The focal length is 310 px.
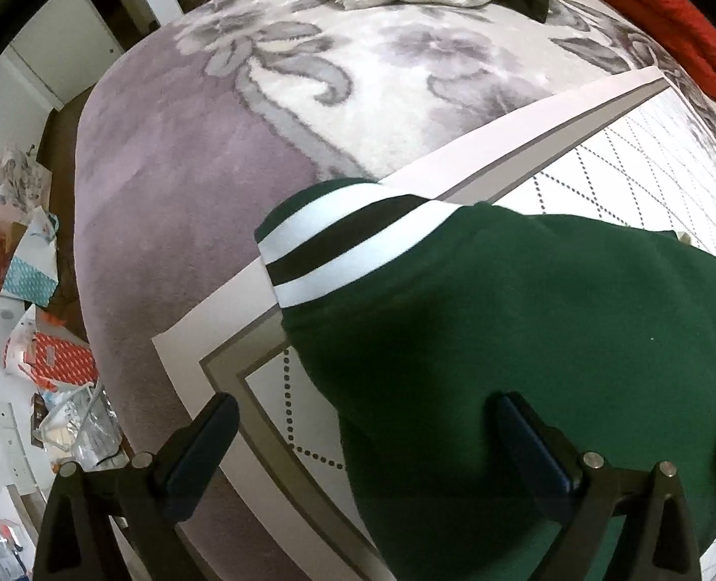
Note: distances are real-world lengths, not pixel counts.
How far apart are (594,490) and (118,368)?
25.3 centimetres

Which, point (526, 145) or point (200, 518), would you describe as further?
point (526, 145)

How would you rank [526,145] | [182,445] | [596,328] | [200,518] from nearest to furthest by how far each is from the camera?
1. [182,445]
2. [596,328]
3. [200,518]
4. [526,145]

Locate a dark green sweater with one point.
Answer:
[541, 325]

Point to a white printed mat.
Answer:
(632, 143)

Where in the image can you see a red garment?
(668, 22)

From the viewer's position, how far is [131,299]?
0.580ft

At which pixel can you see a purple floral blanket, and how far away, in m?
(173,153), 0.209 m

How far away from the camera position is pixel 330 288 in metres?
0.127

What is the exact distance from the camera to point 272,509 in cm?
13.9

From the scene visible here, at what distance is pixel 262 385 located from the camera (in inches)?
6.23

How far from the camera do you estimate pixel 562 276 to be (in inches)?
4.34

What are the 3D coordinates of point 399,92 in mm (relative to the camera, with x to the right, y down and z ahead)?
(32, -157, 210)

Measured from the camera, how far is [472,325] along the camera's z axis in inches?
4.24

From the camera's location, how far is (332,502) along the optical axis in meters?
0.140

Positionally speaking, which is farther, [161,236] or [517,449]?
[161,236]

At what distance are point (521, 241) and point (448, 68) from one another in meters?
0.207

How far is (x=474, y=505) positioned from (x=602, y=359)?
7.7cm

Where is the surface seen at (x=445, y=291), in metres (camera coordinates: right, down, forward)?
(0.033, 0.000, 0.113)

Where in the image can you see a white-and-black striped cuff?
[344,249]

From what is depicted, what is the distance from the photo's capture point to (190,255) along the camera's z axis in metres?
0.181

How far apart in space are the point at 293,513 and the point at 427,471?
0.314 ft
